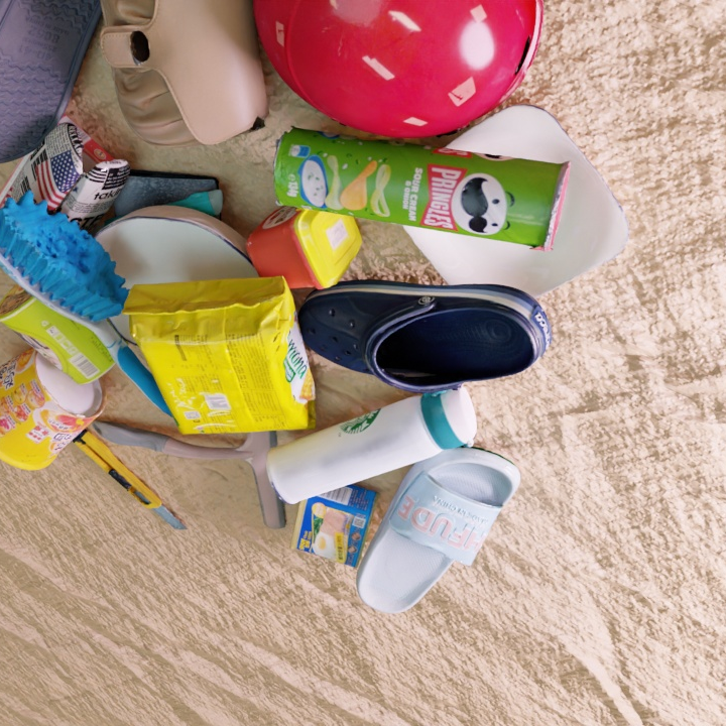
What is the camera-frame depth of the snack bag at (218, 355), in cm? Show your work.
Opposite edges: (132, 341), (303, 341)
True size across the view ≈ 17.1 cm
Size in the image = 303 - 132 = 171 px
Focal length ≈ 930 px
Depth = focal length · true size / size in the image = 930 · 17.1 / 171 = 93.0 cm
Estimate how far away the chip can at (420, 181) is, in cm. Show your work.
Opposite edges: (273, 170), (561, 207)
True size across the view ≈ 24.1 cm
Size in the image = √((561 - 273)² + (207 - 170)²) = 290 px
Depth = focal length · true size / size in the image = 930 · 24.1 / 290 = 77.3 cm
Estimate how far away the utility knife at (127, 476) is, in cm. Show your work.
Opposite edges: (80, 433), (178, 529)
True size across the view ≈ 17.8 cm
Size in the image = √((178 - 80)² + (529 - 433)²) = 137 px
Depth = focal length · true size / size in the image = 930 · 17.8 / 137 = 120.8 cm
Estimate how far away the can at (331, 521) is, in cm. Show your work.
Opposite edges: (354, 485), (333, 561)
True size across the view ≈ 9.2 cm
Size in the image = √((354 - 333)² + (561 - 485)²) = 79 px
Depth = focal length · true size / size in the image = 930 · 9.2 / 79 = 108.3 cm
